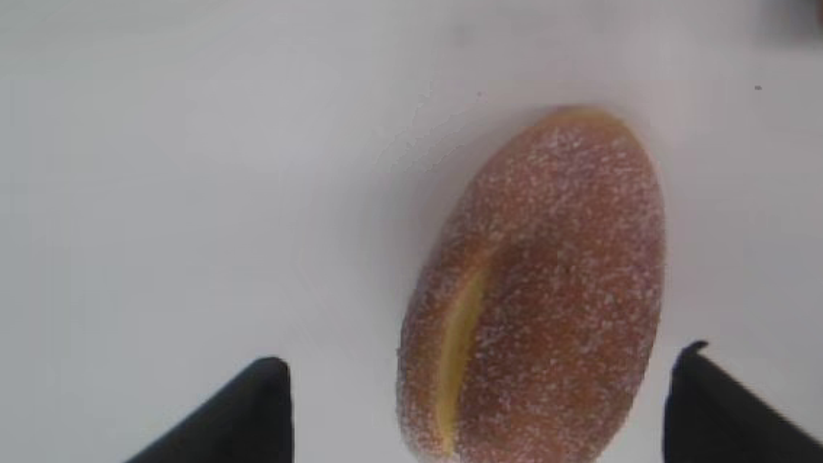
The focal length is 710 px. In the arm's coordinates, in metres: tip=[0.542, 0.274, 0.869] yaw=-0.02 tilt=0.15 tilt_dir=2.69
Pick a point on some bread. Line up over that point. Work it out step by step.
Bread: at (530, 325)
Spot straight below the gripper: (503, 300)
Error right in the picture ≈ 0.006 m
Error up in the picture ≈ -0.005 m
Picture right, in the arm's axes = (cos(yaw), sin(yaw)) = (cos(-0.02), sin(-0.02)) = (1.000, -0.020)
Picture up, in the arm's axes = (-sin(yaw), cos(yaw)) = (0.020, 1.000)
Move = error right × picture right + error up × picture up = 0.006 × (1.000, -0.020) + (-0.005) × (0.020, 1.000) = (0.006, -0.005) m
Goal = tip + move = (0.542, 0.274) + (0.006, -0.005) = (0.548, 0.269) m
Length of the move = √(0.006² + (-0.005)²) = 0.008 m
Lined up to begin with (within 0.02 m)? 0.008 < 0.02, so yes
